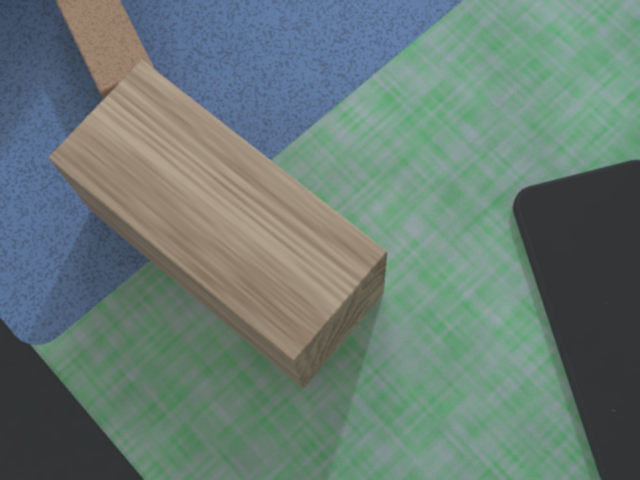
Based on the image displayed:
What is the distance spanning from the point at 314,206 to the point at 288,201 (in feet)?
0.04

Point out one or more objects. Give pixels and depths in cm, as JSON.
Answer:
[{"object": "block", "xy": [224, 222], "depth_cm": 43.3}]

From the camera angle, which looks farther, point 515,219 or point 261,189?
point 515,219

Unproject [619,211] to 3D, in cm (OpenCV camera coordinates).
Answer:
(14.4, -1.4, 49.6)

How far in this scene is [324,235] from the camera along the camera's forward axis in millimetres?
430

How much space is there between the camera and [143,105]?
1.477 ft

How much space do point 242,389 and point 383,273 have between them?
0.09 meters

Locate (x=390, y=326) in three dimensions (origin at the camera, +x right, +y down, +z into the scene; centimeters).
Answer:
(3.4, 4.1, 49.3)

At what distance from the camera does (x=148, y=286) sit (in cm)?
50.3

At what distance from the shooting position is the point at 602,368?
475 millimetres

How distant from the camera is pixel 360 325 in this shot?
1.620ft

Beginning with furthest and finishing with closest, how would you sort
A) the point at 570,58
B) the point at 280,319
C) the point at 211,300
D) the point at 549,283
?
the point at 570,58, the point at 549,283, the point at 211,300, the point at 280,319

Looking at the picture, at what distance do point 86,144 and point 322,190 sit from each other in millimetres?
124

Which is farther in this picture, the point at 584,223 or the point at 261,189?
the point at 584,223

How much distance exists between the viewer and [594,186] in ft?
1.64

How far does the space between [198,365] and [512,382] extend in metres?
0.15

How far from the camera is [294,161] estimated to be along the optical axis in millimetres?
519

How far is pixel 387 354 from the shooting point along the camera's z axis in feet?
1.60
